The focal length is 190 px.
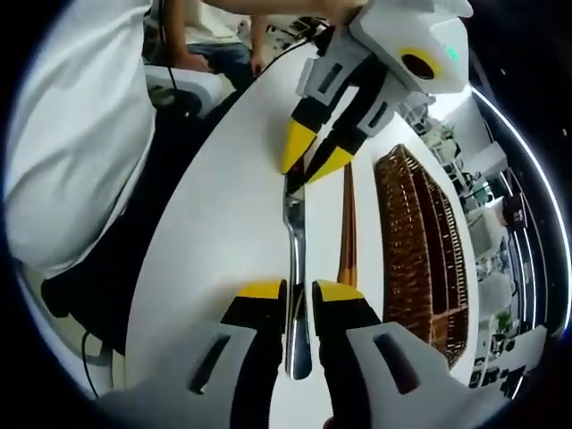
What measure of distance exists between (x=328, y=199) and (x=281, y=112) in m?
0.119

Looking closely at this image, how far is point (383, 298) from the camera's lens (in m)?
0.175

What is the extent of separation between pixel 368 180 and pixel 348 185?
61 mm

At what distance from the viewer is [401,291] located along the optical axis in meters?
0.161

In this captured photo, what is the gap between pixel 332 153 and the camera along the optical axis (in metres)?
0.156

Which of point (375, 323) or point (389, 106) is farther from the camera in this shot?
point (389, 106)

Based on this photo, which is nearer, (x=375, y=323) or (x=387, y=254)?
(x=375, y=323)

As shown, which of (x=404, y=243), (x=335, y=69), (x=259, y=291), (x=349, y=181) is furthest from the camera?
(x=349, y=181)

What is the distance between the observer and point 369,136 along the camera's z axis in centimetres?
14.9

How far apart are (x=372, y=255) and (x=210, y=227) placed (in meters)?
0.168

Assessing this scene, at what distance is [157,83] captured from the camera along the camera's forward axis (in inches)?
10.34

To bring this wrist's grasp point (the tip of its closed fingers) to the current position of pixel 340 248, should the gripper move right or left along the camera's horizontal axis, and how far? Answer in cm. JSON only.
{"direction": "right", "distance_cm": 3.1}

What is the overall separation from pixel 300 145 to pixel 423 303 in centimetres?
18.7

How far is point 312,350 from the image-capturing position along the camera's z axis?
0.116m

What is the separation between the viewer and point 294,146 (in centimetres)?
14.7

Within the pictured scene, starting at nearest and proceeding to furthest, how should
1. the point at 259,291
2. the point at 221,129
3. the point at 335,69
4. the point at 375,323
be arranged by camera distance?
the point at 375,323 < the point at 259,291 < the point at 335,69 < the point at 221,129

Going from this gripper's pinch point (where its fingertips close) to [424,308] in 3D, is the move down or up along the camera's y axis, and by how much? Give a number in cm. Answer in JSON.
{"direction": "down", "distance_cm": 4.8}

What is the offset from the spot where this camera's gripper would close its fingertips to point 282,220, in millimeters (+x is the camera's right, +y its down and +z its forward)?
(-21, -41, 22)

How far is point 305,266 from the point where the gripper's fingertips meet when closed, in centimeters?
1.6

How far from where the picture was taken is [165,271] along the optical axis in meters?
0.088

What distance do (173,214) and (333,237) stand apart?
136mm

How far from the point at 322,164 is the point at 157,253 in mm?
144

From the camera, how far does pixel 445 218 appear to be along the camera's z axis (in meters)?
0.278

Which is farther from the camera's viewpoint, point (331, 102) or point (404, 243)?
point (404, 243)

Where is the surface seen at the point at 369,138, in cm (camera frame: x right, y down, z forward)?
(14.0, -11.9, 32.9)

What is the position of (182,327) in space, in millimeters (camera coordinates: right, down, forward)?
(-66, 74, 78)

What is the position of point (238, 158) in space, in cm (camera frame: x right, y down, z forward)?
(-4.8, -3.6, 15.1)
